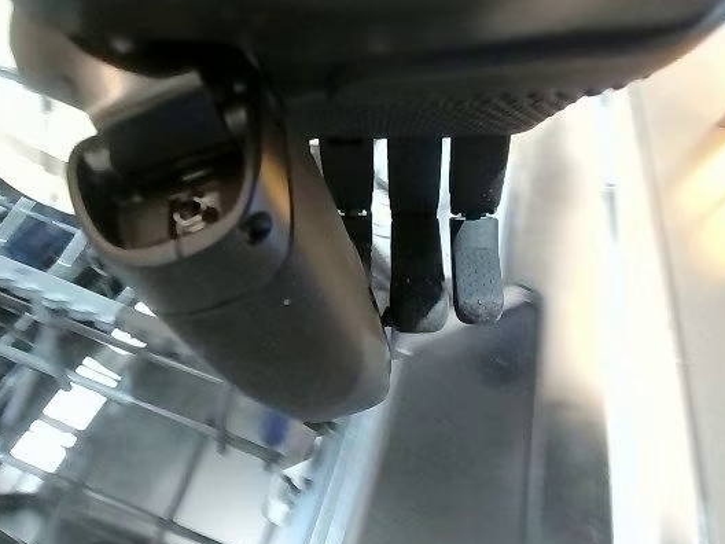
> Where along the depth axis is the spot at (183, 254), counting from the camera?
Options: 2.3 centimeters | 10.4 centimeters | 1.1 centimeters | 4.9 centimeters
4.9 centimeters
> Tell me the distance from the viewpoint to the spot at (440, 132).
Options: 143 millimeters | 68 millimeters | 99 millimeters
68 millimeters
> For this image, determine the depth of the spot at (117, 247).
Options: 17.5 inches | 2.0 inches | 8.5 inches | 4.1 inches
2.0 inches
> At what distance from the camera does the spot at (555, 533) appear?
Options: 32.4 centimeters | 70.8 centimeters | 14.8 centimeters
14.8 centimeters
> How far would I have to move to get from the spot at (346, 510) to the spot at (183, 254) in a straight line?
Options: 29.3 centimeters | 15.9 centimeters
15.9 centimeters
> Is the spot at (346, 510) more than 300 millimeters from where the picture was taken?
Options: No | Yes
No
